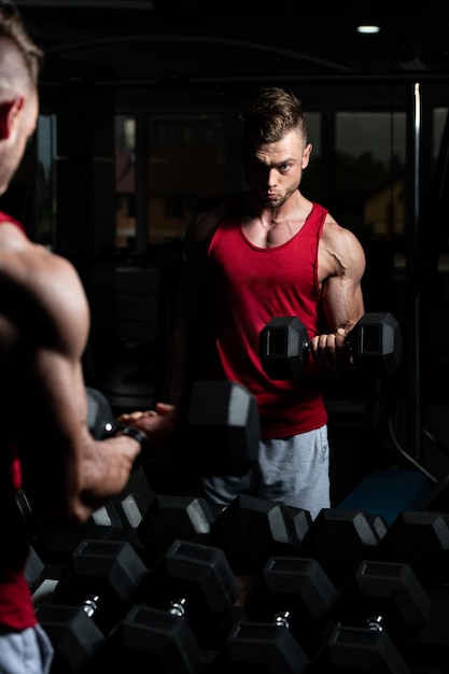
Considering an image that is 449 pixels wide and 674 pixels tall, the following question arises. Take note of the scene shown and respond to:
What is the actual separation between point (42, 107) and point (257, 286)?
3.58 metres

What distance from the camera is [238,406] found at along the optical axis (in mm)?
1307

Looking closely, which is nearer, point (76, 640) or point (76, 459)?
point (76, 459)

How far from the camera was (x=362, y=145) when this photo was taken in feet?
24.7

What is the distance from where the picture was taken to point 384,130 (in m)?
7.48

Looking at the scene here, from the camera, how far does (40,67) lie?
4.25 ft

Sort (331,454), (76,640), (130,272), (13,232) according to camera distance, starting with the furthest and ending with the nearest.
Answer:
(130,272)
(331,454)
(76,640)
(13,232)

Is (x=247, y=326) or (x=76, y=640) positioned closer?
(x=76, y=640)

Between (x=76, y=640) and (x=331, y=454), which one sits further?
(x=331, y=454)

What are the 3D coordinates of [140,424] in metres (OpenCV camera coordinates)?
(-0.10, 0.11, 1.38)

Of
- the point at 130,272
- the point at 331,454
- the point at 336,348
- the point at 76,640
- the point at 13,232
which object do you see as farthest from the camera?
the point at 130,272

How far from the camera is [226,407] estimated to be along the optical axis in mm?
1293

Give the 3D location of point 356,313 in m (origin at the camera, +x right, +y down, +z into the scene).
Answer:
(0.32, -0.06, 2.76)

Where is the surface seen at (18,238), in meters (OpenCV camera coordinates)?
(-0.22, -0.10, 1.21)

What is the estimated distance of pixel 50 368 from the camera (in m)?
1.19

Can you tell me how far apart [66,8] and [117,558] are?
492cm

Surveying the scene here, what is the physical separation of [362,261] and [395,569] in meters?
0.91

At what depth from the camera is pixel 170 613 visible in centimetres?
204

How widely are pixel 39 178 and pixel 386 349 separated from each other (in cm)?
441

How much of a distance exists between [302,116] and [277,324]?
2.11 ft

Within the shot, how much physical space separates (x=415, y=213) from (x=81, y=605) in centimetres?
274

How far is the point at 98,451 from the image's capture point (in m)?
1.29

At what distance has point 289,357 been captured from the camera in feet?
7.81
